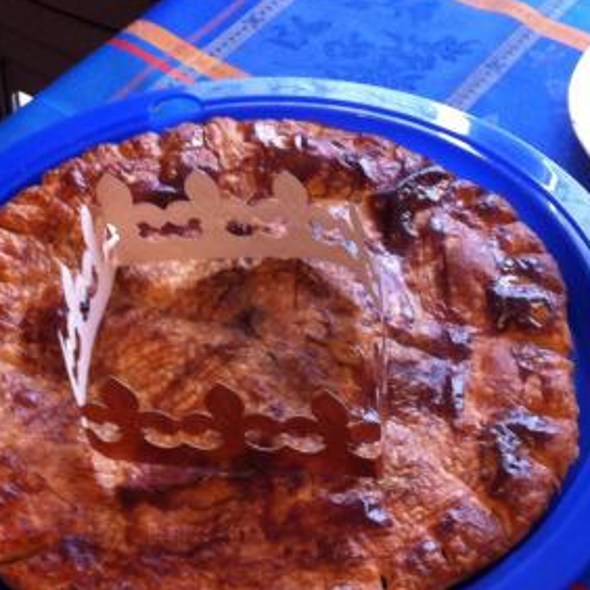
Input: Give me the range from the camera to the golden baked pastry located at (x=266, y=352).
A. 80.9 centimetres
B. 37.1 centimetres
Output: A. 80.9 centimetres
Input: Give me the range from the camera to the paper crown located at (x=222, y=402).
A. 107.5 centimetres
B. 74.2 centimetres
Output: B. 74.2 centimetres
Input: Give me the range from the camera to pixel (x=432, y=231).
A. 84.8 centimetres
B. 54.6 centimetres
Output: A. 84.8 centimetres
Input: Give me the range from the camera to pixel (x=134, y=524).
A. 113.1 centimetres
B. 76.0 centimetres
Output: B. 76.0 centimetres
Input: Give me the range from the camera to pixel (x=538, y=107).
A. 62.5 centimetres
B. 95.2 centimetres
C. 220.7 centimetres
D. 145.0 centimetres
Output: B. 95.2 centimetres
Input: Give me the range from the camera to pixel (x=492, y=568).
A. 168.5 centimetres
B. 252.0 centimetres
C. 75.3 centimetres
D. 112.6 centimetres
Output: C. 75.3 centimetres
